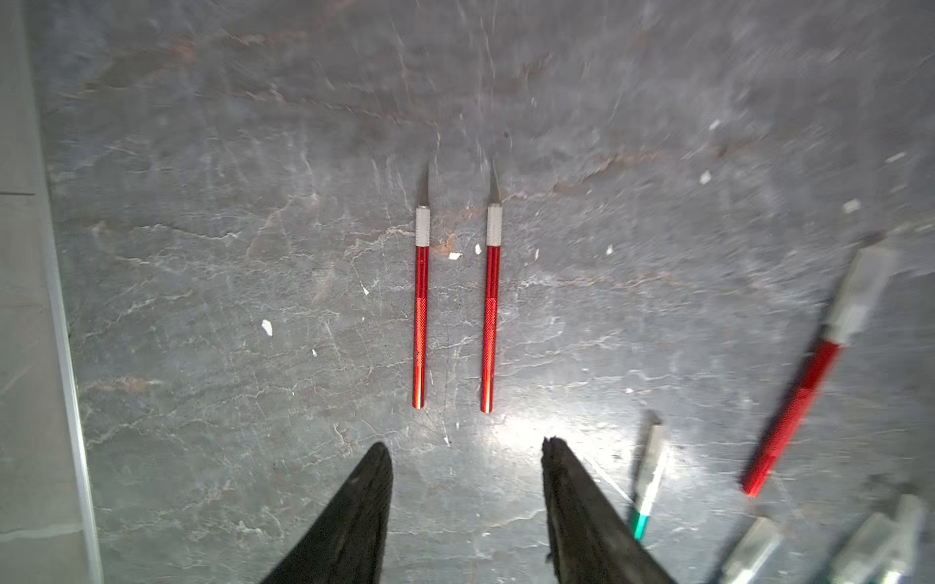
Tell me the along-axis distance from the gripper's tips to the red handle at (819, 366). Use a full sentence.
In the gripper's forward direction, the gap from the tips to the red handle at (819, 366) measures 7.3 cm.
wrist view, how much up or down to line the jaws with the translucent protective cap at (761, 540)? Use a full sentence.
The gripper's vertical error to the translucent protective cap at (761, 540), expressed in its own frame, is 13.3 cm down.
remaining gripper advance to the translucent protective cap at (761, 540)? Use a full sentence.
Only counting the approach direction, the translucent protective cap at (761, 540) is forward of the fingertip plane by 4.7 cm.
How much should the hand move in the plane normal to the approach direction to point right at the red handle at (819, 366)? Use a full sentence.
The sideways and vertical offset from the gripper's axis to the red handle at (819, 366) is 18.7 cm right and 2.9 cm down.
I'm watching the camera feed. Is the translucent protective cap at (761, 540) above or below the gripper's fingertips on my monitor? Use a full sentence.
The translucent protective cap at (761, 540) appears below the gripper's fingertips in the image.
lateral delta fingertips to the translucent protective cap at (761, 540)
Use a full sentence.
The side-to-side move that centers the gripper on the translucent protective cap at (761, 540) is 17.7 cm right.
